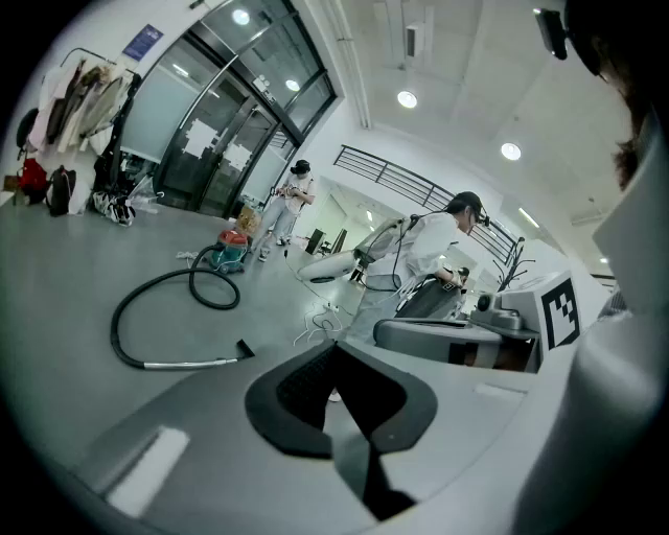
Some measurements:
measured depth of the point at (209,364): 62 centimetres
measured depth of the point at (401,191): 407 centimetres
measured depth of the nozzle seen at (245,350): 84 centimetres
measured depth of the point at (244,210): 317 centimetres
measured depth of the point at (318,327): 158 centimetres
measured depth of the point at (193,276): 104 centimetres
